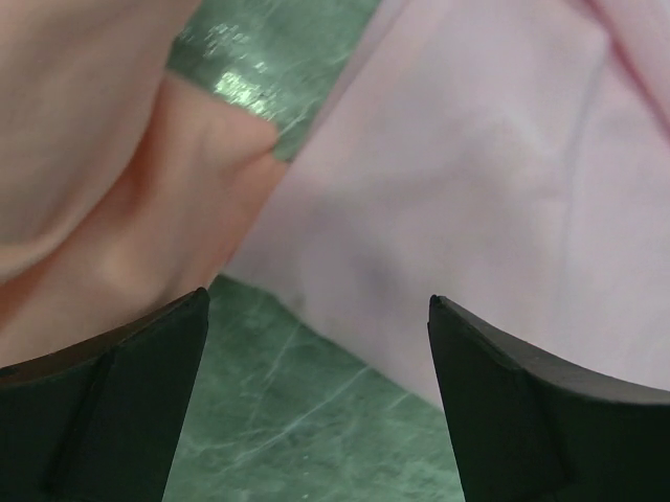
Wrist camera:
* **tool tip to the pink cloth at column 138, row 178:** 8 cm.
